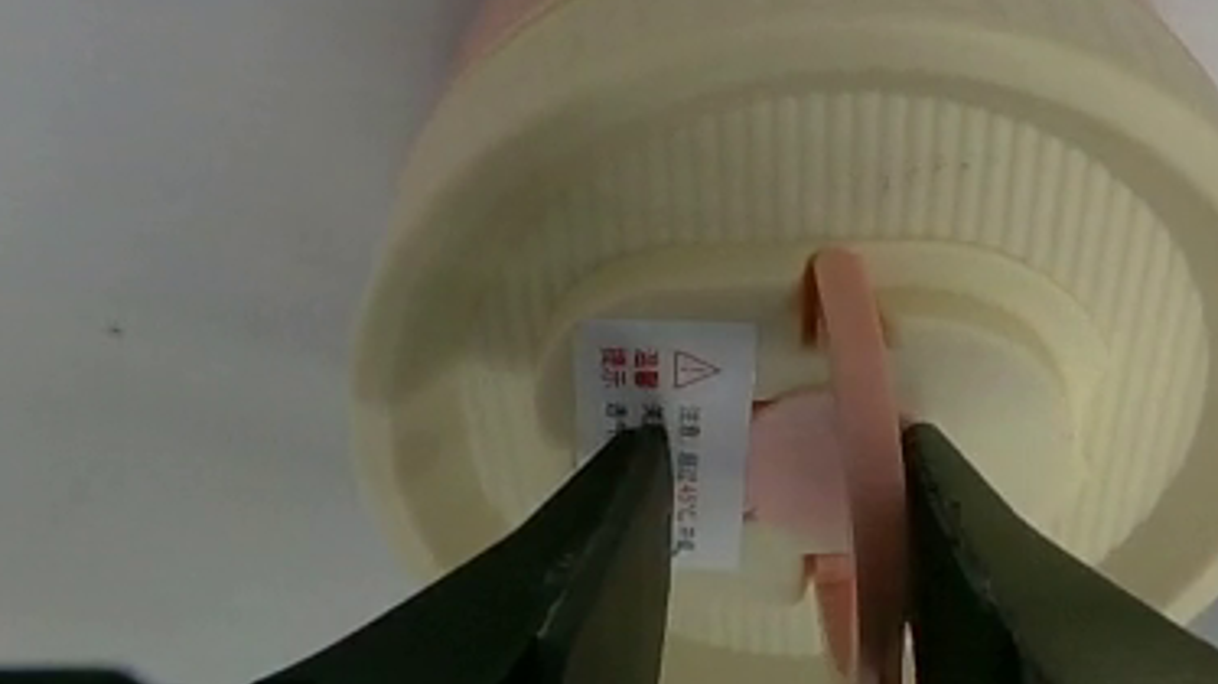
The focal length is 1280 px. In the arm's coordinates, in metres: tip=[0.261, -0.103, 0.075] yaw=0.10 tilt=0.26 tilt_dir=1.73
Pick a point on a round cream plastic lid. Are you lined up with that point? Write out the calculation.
Round cream plastic lid: pixel (793, 47)
Going straight down, the gripper lands at: (776, 458)
Gap right in the picture ≈ 0.002 m
Gap up in the picture ≈ 0.052 m
Picture right, in the arm's axes = (cos(yaw), sin(yaw)) = (cos(0.10), sin(0.10)) = (0.995, 0.100)
Picture up, in the arm's axes = (-sin(yaw), cos(yaw)) = (-0.100, 0.995)
Move = gap right · picture right + gap up · picture up = 0.002 · (0.995, 0.100) + 0.052 · (-0.100, 0.995) = (-0.003, 0.052) m
New position = tip + move = (0.261, -0.103) + (-0.003, 0.052) = (0.258, -0.051) m
Distance to move = √((-0.003)² + 0.052²) = 0.052 m
Lined up (within 0.02 m)? 0.052 ≥ 0.02, so no
